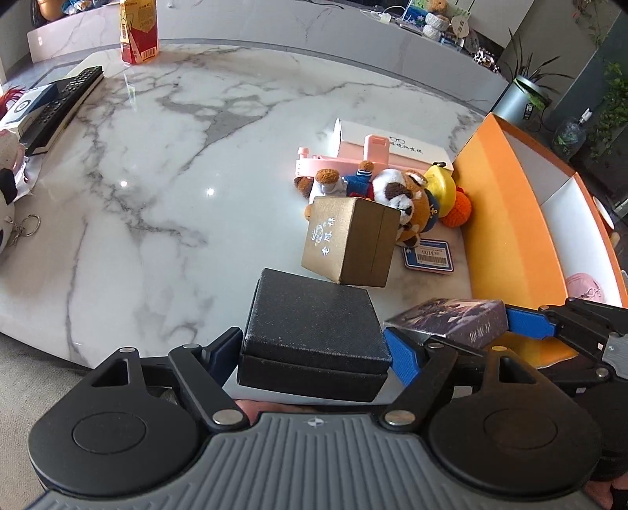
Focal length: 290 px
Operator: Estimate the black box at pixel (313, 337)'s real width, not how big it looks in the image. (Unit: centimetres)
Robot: I'd estimate 6 centimetres.
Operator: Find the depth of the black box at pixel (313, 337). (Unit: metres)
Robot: Looks like 0.12 metres.
